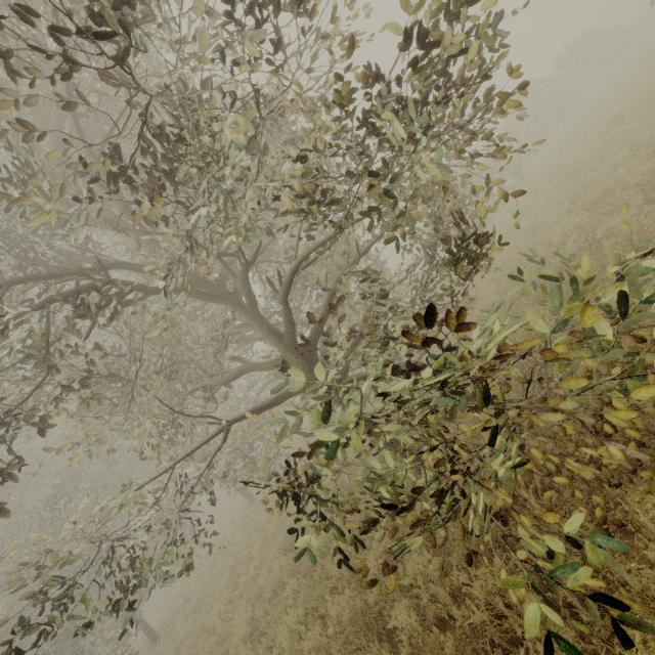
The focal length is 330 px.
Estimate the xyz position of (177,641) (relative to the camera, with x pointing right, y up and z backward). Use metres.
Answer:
(-5.22, -10.92, -11.40)

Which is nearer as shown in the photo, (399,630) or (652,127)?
(399,630)

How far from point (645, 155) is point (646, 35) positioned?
13.9 metres

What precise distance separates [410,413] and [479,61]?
104 inches

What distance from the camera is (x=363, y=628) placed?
180 inches

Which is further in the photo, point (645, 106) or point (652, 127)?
point (645, 106)

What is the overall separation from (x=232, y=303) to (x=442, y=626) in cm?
558

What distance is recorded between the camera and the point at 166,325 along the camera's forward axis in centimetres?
444

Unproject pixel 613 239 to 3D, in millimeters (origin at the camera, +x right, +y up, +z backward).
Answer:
(4916, 1504, -5629)

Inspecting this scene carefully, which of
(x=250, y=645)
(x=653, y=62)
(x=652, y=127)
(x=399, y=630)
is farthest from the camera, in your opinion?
(x=653, y=62)

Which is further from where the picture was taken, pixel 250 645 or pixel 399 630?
pixel 250 645

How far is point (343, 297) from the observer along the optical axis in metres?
4.11

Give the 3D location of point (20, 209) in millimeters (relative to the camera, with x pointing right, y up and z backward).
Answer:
(-3713, 1432, -3967)

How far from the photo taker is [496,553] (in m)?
3.58

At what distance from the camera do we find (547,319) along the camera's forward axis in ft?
18.2

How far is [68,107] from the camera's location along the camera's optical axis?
2.38m

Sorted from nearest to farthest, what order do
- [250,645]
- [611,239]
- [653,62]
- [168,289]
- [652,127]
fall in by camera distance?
1. [168,289]
2. [611,239]
3. [250,645]
4. [652,127]
5. [653,62]

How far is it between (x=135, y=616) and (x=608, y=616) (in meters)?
17.7

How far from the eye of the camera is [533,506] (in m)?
3.49

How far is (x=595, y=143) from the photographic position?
10.0 m

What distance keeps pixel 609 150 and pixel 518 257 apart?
3.81 m

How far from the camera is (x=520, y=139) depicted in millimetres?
19469
